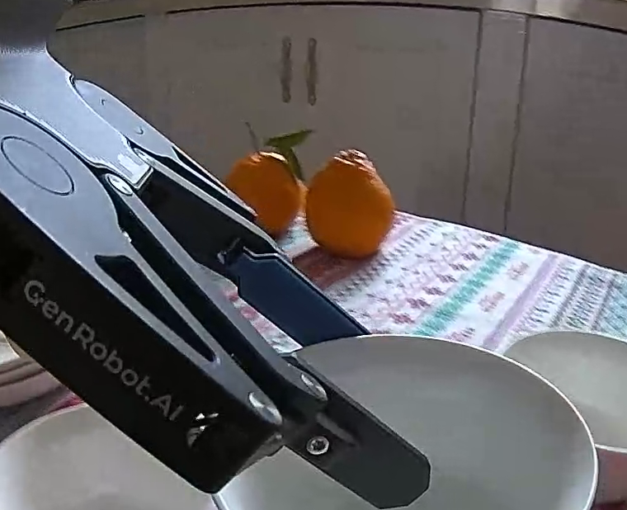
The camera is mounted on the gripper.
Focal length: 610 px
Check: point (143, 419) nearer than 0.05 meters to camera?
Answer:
Nope
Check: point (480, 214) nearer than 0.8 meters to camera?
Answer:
Nope
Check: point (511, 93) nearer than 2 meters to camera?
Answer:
Yep
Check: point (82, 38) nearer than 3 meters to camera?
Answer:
Yep
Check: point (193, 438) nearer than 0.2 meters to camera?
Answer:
Yep
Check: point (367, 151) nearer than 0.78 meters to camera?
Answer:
Nope
